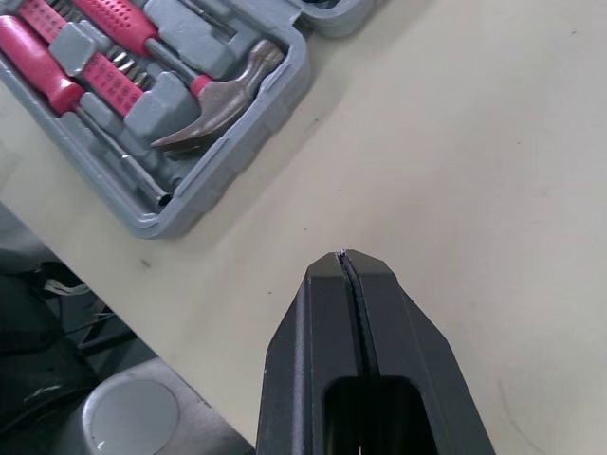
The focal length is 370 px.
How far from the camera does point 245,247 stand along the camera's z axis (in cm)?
18.2

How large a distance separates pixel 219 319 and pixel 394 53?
153 millimetres

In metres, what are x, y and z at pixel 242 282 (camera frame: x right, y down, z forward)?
(-0.031, 0.025, 0.179)

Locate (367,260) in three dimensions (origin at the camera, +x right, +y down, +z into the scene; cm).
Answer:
(1.4, 0.7, 8.7)

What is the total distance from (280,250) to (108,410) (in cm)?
19.0

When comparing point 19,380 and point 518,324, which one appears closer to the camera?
point 518,324

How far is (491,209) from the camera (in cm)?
15.6

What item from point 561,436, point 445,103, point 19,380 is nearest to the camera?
point 561,436

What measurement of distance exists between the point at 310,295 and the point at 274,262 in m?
0.11

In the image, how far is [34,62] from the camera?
0.21 m

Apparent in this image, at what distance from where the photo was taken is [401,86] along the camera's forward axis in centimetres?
17.5

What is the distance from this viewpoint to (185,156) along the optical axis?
190 mm

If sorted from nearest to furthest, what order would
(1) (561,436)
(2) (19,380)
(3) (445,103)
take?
(1) (561,436), (3) (445,103), (2) (19,380)

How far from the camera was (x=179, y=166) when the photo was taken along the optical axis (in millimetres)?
192

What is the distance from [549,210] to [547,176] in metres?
0.01

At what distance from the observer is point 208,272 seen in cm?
18.5

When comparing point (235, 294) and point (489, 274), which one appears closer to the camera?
point (489, 274)

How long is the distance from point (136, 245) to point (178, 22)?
121 mm

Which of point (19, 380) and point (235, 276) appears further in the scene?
point (19, 380)

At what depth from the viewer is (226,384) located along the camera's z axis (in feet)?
0.57

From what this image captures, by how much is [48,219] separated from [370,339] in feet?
0.75

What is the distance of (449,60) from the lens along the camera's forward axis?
17.1cm

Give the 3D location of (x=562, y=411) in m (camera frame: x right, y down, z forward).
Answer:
(0.094, 0.066, 0.137)
